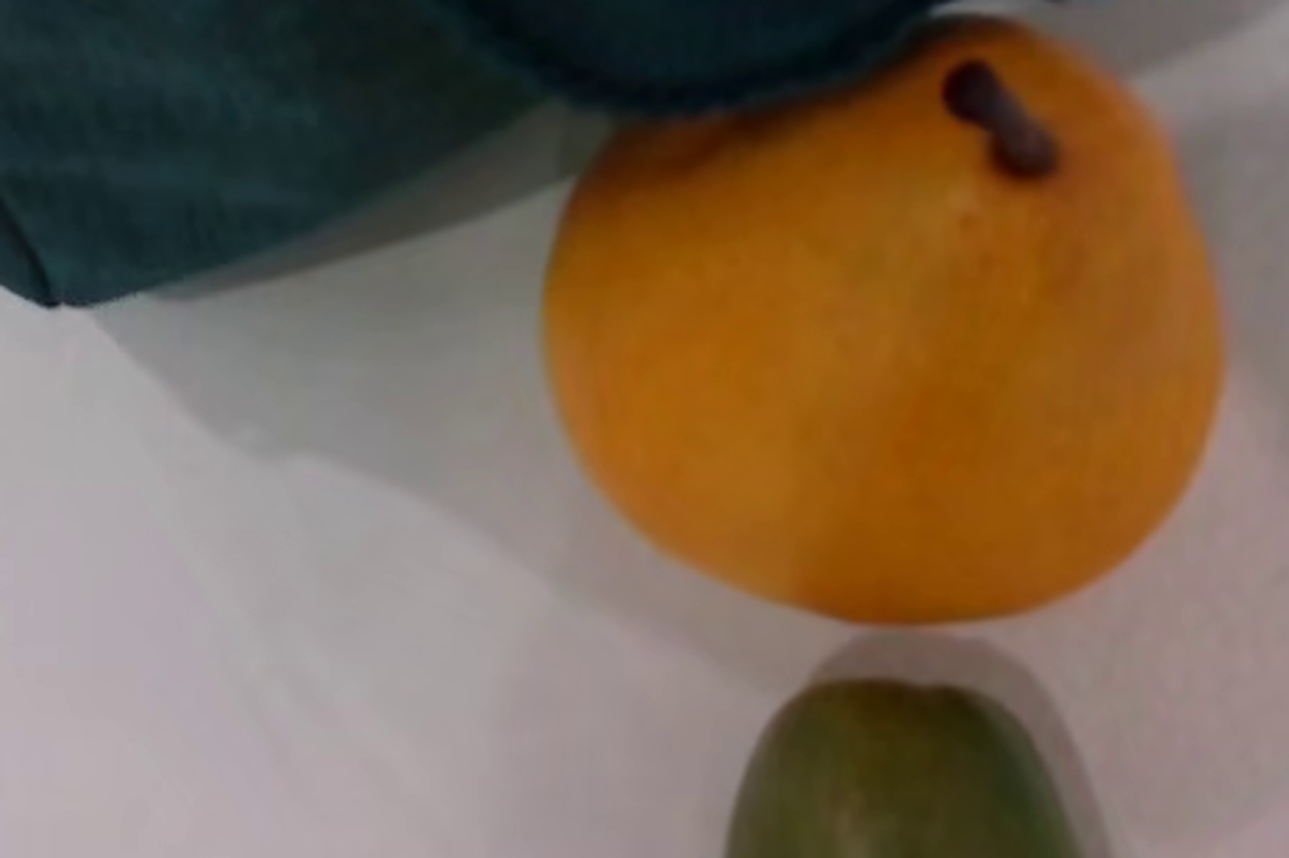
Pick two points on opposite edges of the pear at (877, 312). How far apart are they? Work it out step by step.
Actual size ≈ 6.2 cm
Opposite edges: (809, 104), (976, 616)
Size in the image = √((976 − 809)² + (616 − 104)²) = 539 px
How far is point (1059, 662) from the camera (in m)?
0.207
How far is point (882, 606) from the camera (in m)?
0.191
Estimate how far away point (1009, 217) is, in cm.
16.9
